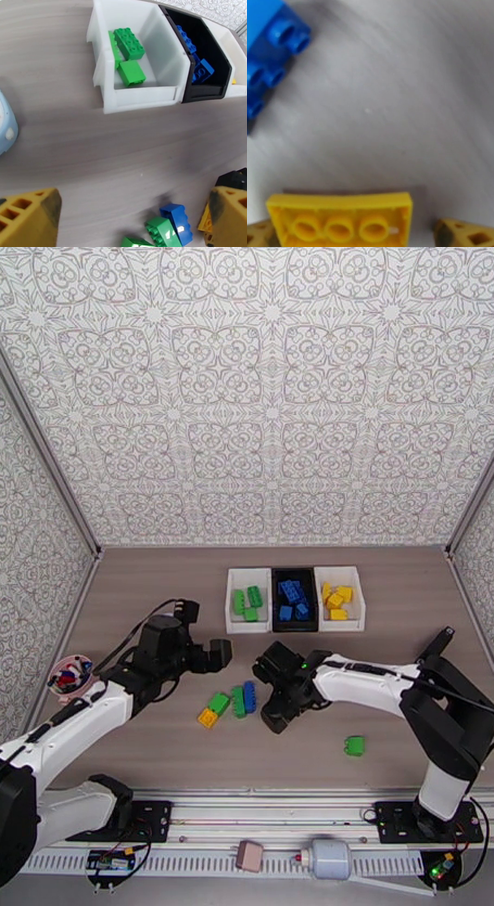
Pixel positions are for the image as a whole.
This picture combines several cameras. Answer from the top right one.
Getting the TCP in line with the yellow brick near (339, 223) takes 0.013 m left and 0.011 m up.
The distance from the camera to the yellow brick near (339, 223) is 0.083 m.
